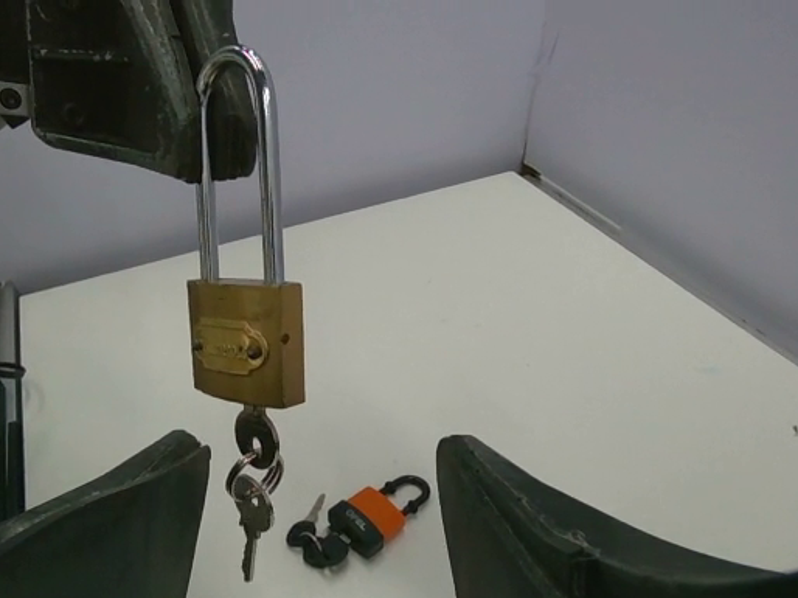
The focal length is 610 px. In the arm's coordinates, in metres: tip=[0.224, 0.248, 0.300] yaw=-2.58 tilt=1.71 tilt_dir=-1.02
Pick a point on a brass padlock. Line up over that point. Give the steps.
Brass padlock: at (247, 322)
Going straight down, the gripper lands at: (321, 444)
Offset right in the image ~ -0.014 m
Offset up in the image ~ 0.006 m
Image right, in the arm's axes = (cos(yaw), sin(yaw)) = (cos(-2.58), sin(-2.58)) = (-0.846, -0.533)
Image up, in the arm's axes = (-sin(yaw), cos(yaw)) = (0.533, -0.846)
Move = offset right * image right + offset up * image up = -0.014 * (-0.846, -0.533) + 0.006 * (0.533, -0.846) = (0.015, 0.002) m
Goal = tip + move = (0.224, 0.248) + (0.015, 0.002) = (0.239, 0.250) m
Distance to move = sqrt(0.015**2 + 0.002**2) = 0.015 m
Lined up to begin with (within 0.02 m)? 0.015 < 0.02, so yes
